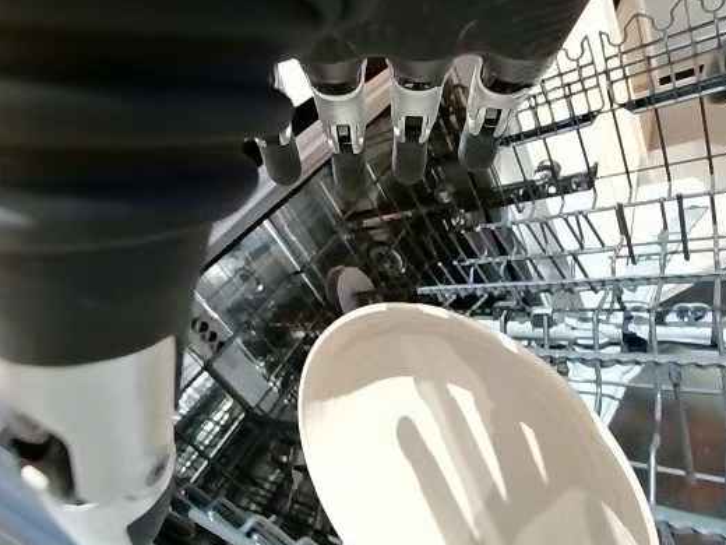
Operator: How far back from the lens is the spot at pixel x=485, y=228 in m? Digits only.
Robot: 0.573
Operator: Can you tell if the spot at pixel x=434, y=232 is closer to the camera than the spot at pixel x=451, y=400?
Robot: no
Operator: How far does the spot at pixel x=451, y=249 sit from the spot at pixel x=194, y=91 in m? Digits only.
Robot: 0.530
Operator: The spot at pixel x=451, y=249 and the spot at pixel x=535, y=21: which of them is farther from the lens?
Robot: spot at pixel x=451, y=249
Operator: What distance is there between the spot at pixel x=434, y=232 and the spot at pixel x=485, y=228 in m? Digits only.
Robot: 0.069
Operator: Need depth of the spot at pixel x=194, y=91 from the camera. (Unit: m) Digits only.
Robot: 0.049
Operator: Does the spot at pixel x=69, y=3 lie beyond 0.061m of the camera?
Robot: no
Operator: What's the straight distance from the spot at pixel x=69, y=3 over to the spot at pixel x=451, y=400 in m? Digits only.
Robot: 0.222
